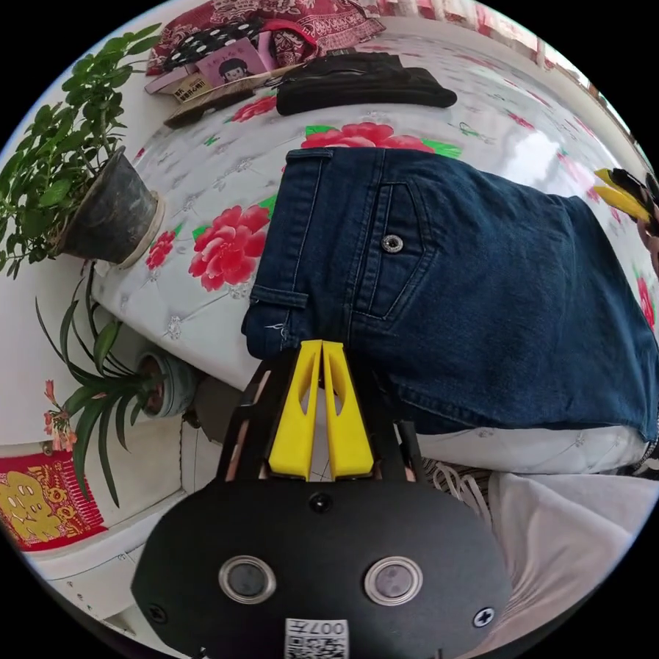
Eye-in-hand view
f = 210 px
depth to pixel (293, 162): 7.7 inches
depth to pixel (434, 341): 6.1 inches
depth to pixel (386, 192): 7.3 inches
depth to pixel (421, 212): 6.9 inches
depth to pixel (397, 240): 7.1 inches
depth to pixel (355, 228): 7.4 inches
